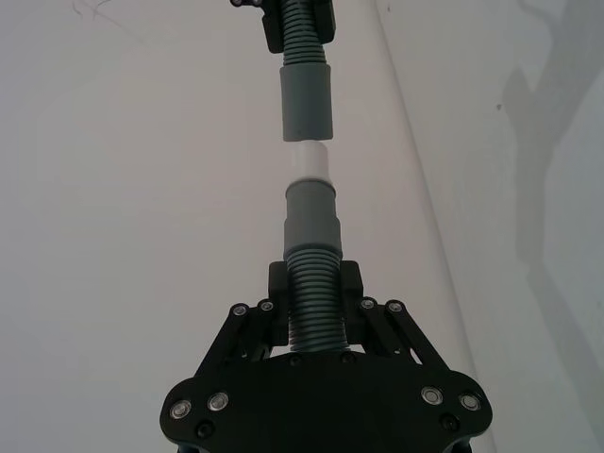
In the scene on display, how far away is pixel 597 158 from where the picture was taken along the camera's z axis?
0.568ft

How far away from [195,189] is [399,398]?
0.416m

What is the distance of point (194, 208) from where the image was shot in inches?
18.21

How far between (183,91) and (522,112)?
0.434 metres

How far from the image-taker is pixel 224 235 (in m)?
0.453

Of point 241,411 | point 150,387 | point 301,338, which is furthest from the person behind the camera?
point 150,387

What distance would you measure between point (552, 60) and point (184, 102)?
436 mm

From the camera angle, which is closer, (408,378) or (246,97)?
(408,378)

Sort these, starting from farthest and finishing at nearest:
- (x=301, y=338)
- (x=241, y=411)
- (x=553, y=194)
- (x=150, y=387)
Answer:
(x=150, y=387), (x=553, y=194), (x=301, y=338), (x=241, y=411)

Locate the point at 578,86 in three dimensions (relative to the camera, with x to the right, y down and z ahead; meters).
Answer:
(0.137, -0.070, 0.182)

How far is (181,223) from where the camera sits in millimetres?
459

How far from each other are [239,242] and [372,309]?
0.330 m

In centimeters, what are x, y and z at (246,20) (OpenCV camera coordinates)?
(-8.1, -31.1, 55.2)

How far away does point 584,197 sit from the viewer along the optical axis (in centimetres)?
18.0

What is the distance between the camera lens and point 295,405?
0.093 meters

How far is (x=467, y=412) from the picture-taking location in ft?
0.299

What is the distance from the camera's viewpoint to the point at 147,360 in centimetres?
41.1

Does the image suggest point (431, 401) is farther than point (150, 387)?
No

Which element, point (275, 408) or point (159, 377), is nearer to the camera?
point (275, 408)

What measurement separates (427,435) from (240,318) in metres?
0.073

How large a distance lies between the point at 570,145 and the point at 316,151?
0.428 feet

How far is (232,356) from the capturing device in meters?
0.123

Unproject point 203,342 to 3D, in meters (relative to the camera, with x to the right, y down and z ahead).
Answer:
(-0.111, 0.129, 0.421)
